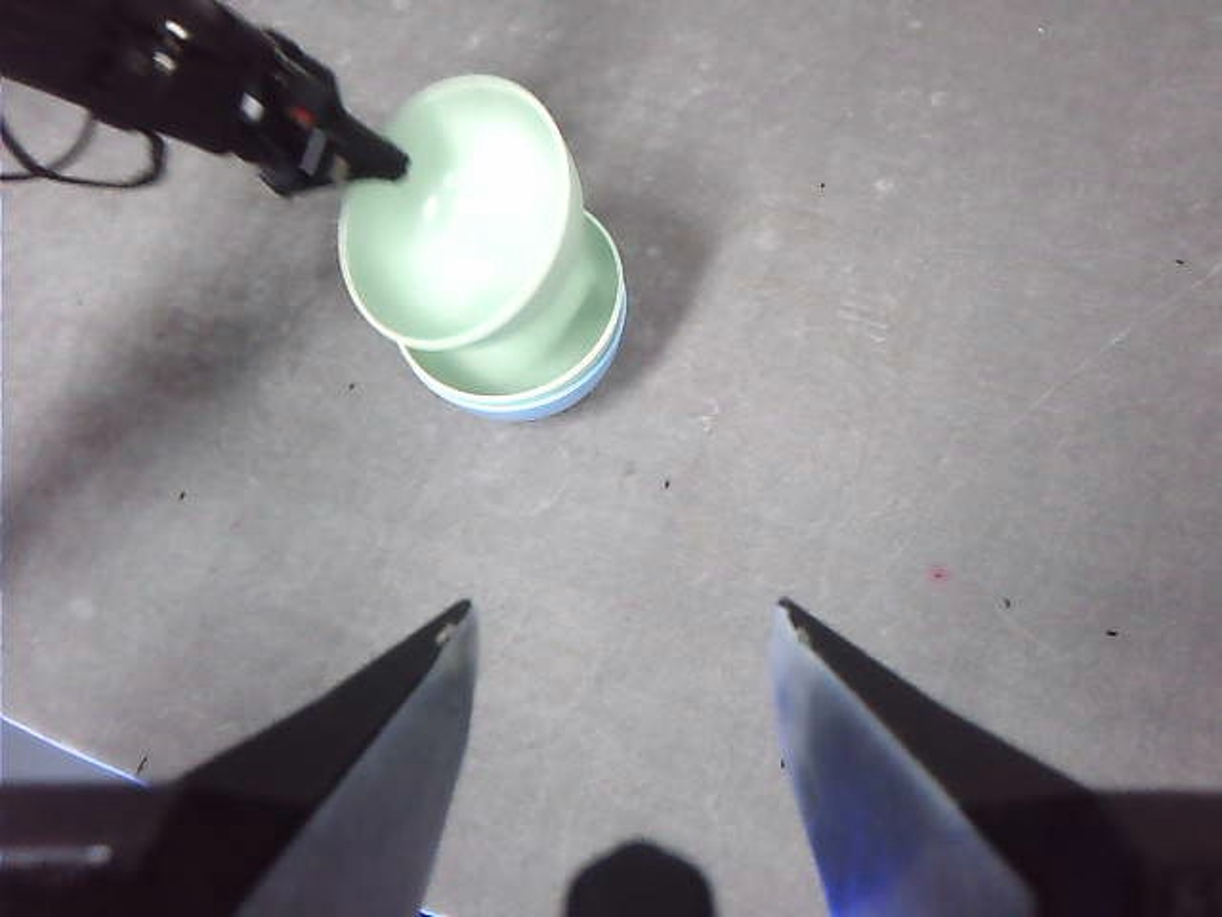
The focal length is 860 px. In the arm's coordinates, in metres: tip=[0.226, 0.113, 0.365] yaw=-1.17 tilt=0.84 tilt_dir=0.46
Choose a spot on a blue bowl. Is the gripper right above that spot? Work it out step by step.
Blue bowl: at (552, 402)
Where the gripper would land: (665, 827)
Offset right in the image ≈ -0.061 m
Offset up in the image ≈ 0.216 m
Image right, in the arm's axes = (cos(yaw), sin(yaw)) = (cos(-1.17), sin(-1.17)) = (0.390, -0.921)
Image up, in the arm's axes = (-sin(yaw), cos(yaw)) = (0.921, 0.390)
Move = offset right · image right + offset up · image up = -0.061 · (0.390, -0.921) + 0.216 · (0.921, 0.390) = (0.175, 0.140) m
Target = tip + move = (0.226, 0.113) + (0.175, 0.140) = (0.401, 0.253) m
Length of the move = √(0.175² + 0.140²) = 0.224 m
Lined up (within 0.02 m)? 0.224 ≥ 0.02, so no
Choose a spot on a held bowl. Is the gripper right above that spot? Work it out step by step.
Held bowl: at (461, 201)
Where the gripper would land: (665, 827)
Offset right in the image ≈ -0.100 m
Offset up in the image ≈ 0.285 m
Image right, in the arm's axes = (cos(yaw), sin(yaw)) = (cos(-1.17), sin(-1.17)) = (0.390, -0.921)
Image up, in the arm's axes = (-sin(yaw), cos(yaw)) = (0.921, 0.390)
Move = offset right · image right + offset up · image up = -0.100 · (0.390, -0.921) + 0.285 · (0.921, 0.390) = (0.223, 0.203) m
Target = tip + move = (0.226, 0.113) + (0.223, 0.203) = (0.449, 0.316) m
Length of the move = √(0.223² + 0.203²) = 0.302 m
Lined up (within 0.02 m)? 0.302 ≥ 0.02, so no
